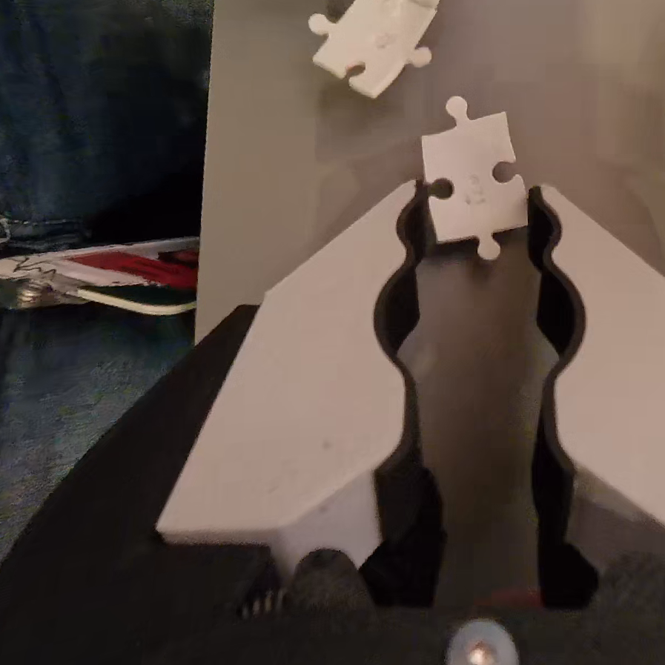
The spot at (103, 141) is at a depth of 28.1 cm.
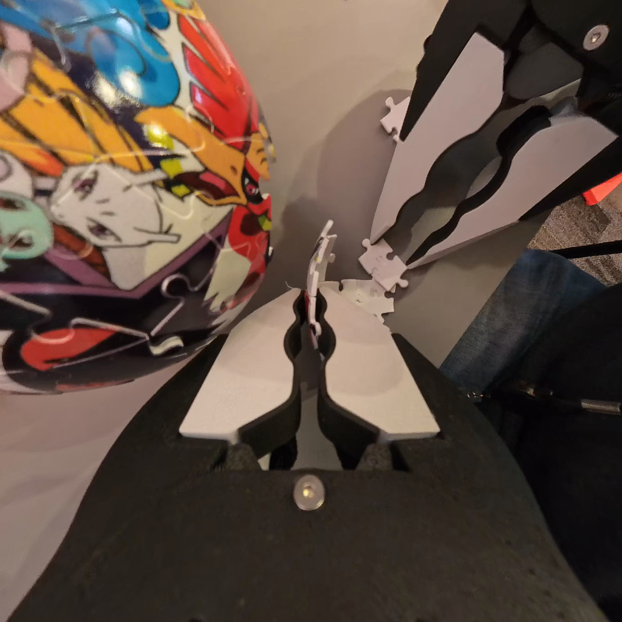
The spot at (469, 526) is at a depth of 4.5 cm.
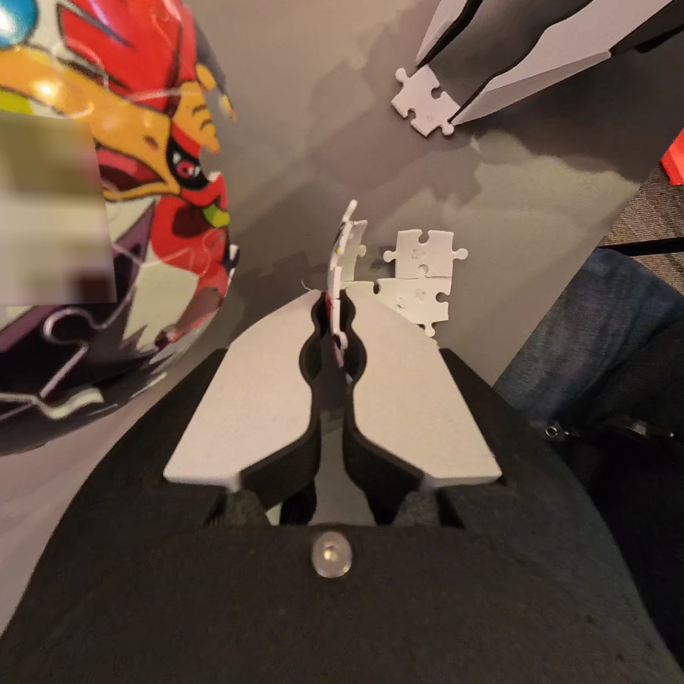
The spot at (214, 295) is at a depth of 7.8 cm.
